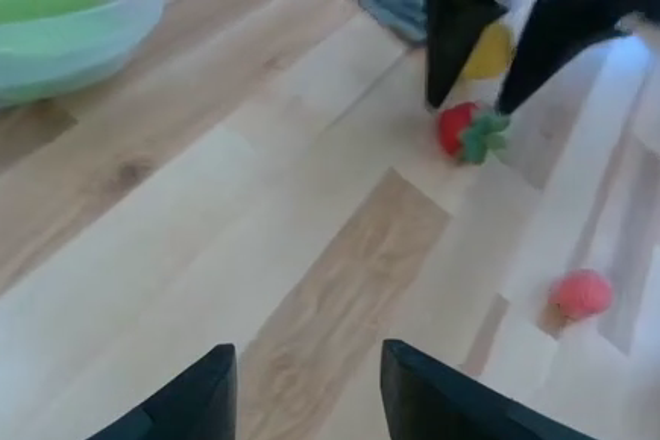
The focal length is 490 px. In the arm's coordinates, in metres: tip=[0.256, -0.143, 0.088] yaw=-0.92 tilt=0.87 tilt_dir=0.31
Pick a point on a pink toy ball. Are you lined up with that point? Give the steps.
Pink toy ball: at (581, 295)
Spot straight below the gripper: (197, 431)
Offset right in the picture ≈ 0.209 m
Offset up in the picture ≈ 0.080 m
Picture right, in the arm's axes = (cos(yaw), sin(yaw)) = (cos(-0.92), sin(-0.92)) = (0.606, -0.796)
Picture up, in the arm's axes = (-sin(yaw), cos(yaw)) = (0.796, 0.606)
Move = offset right * picture right + offset up * picture up = 0.209 * (0.606, -0.796) + 0.080 * (0.796, 0.606) = (0.190, -0.118) m
Target = tip + move = (0.256, -0.143) + (0.190, -0.118) = (0.446, -0.261) m
Distance to move = sqrt(0.190^2 + (-0.118)^2) = 0.224 m
Lined up (within 0.02 m)? 0.224 >= 0.02, so no
